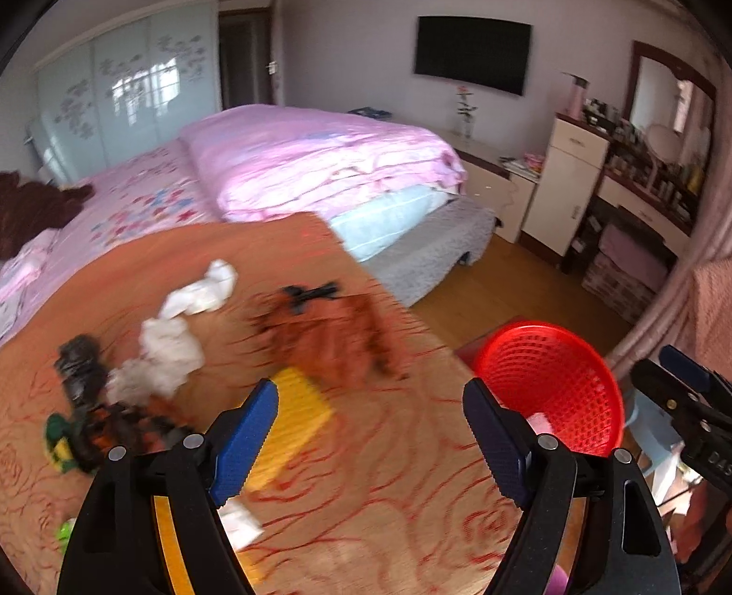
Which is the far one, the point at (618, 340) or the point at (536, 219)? point at (536, 219)
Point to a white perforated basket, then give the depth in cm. Can't see any white perforated basket
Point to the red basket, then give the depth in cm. (558, 372), 32.9 cm
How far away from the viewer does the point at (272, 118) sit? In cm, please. 106.5
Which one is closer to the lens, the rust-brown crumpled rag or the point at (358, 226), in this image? rust-brown crumpled rag
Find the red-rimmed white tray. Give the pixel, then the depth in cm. Not found
